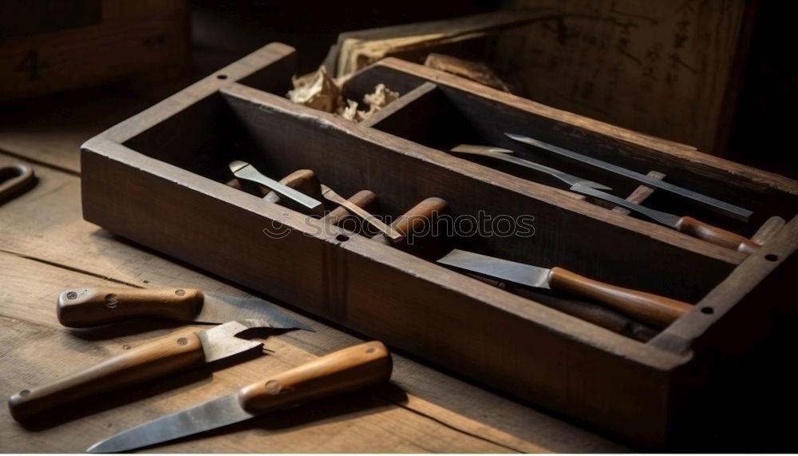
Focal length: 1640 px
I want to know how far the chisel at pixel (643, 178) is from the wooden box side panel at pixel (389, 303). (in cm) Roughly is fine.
20

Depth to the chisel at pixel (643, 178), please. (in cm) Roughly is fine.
109

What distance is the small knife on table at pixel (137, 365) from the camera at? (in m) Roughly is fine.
0.99

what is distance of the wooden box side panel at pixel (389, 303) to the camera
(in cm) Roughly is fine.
101

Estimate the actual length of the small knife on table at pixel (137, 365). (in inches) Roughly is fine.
6

